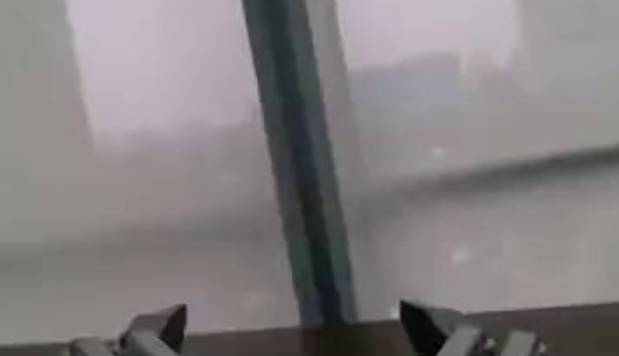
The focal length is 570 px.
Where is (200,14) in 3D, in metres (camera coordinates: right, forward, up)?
(-0.175, 0.897, 0.261)

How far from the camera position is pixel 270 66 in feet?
2.857

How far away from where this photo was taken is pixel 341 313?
0.903 meters

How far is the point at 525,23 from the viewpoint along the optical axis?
0.814 metres

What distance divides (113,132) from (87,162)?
0.076 m

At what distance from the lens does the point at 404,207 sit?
0.893m

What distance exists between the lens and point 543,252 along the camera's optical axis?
85.9cm

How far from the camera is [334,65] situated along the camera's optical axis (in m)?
0.873

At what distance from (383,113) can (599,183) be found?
31.9 cm

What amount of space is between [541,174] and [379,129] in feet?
0.793

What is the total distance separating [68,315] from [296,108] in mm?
575

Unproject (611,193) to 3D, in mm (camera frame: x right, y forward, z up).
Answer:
(423, 826, -22)

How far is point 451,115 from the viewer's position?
2.823 ft

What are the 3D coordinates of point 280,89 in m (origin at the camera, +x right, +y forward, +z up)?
(-0.046, 0.874, 0.136)

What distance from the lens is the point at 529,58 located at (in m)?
0.821

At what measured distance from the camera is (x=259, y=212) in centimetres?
93.4

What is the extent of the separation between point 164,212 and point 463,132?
505 mm

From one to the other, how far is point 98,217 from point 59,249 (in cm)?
10.3
